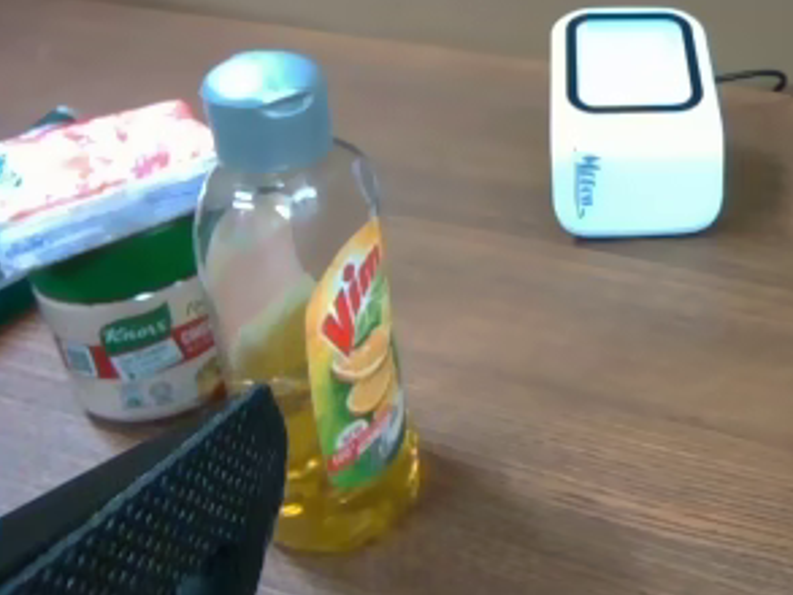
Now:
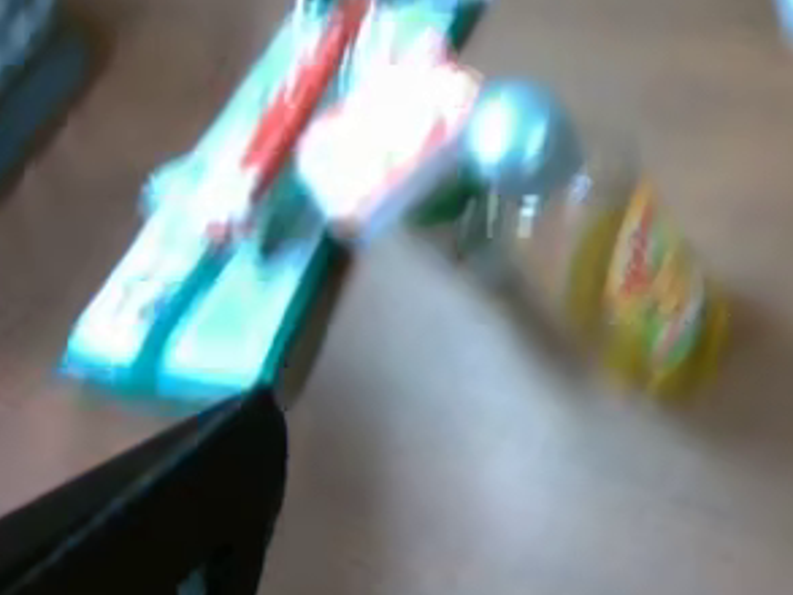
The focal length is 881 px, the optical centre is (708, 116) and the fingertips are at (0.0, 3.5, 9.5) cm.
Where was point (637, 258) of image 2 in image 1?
[345, 304]
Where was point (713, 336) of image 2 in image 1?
[402, 478]
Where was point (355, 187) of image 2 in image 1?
[28, 196]
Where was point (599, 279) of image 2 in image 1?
[298, 306]
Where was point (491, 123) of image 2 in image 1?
[246, 65]
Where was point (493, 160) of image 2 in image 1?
[236, 97]
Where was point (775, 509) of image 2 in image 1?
out of view
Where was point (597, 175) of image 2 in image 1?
[328, 184]
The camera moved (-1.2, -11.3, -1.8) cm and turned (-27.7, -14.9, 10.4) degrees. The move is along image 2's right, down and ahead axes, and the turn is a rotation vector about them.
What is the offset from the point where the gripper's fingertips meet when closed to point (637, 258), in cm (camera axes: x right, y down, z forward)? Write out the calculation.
Match in image 1: (345, 304)
Lens distortion: small
With the camera's turn undone = (345, 304) rotated by (27.7, 14.9, -10.4) degrees = (593, -90)
Parallax in y = -90 - 258 = -348 px
Pixels from centre = -90 - 116 = -206 px
Depth = (focal length * move down - pixels from centre * move ahead) / parallax = (881 * (-11.3) - (-206) * (-1.8)) / (-348) = (-9955.3 - 370.8) / (-348) = -10326.1 / (-348) = 29.7 cm
Right of the camera = (x - centre x) * depth / focal length = (637 - 708) * 29.7 / 881 = -2.4 cm
Down from the camera = (y - centre y) * depth / focal length = (258 - 116) * 29.7 / 881 = 4.8 cm
Offset = (right, down, depth) - fingertips = (-2.4, 4.8, 29.7) - (0.0, 3.5, 9.5) = (-2.4, 1.3, 20.2) cm
Is that point where the fingertips would close? no
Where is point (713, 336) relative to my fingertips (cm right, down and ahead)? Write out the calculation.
Match in image 1: (402, 478)
Lens distortion: small
With the camera's turn undone = (402, 478) rotated by (27.7, 14.9, -10.4) degrees = (683, 51)
Parallax in y = 51 - 336 = -285 px
Pixels from centre = 51 - 116 = -65 px
Depth = (focal length * move down - pixels from centre * move ahead) / parallax = (881 * (-11.3) - (-65) * (-1.8)) / (-285) = (-9955.3 - 117) / (-285) = -10072.3 / (-285) = 35.3 cm
Right of the camera = (x - centre x) * depth / focal length = (713 - 708) * 35.3 / 881 = 0.2 cm
Down from the camera = (y - centre y) * depth / focal length = (336 - 116) * 35.3 / 881 = 8.8 cm
Offset = (right, down, depth) - fingertips = (0.2, 8.8, 35.3) - (0.0, 3.5, 9.5) = (0.2, 5.3, 25.8) cm
Is that point where the fingertips would close? no
